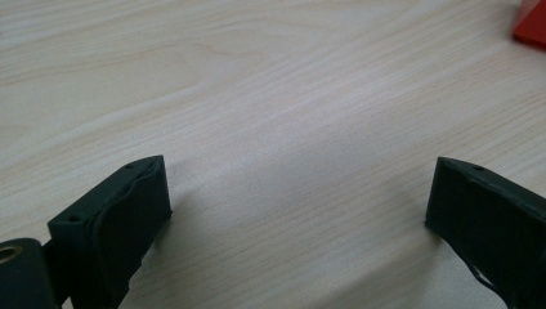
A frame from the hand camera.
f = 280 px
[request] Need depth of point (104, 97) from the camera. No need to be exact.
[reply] Around 12 centimetres
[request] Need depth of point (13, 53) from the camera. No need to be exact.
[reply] Around 13 centimetres
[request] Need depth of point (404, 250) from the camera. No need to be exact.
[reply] Around 9 centimetres
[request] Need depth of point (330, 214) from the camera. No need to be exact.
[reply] Around 10 centimetres
